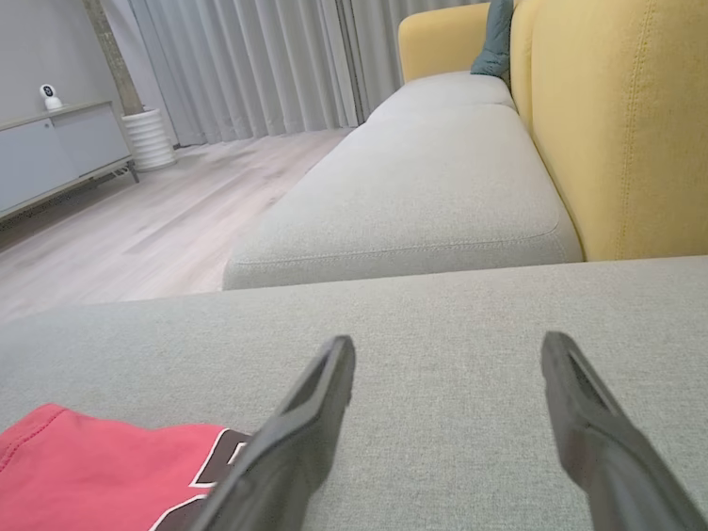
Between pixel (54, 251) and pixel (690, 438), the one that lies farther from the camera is pixel (54, 251).
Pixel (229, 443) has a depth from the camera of 0.28 meters.
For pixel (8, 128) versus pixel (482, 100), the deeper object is pixel (8, 128).
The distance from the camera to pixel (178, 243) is 2.03 meters.
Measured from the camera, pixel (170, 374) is 0.42 meters away.
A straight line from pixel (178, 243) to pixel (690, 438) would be 2.01 meters long.
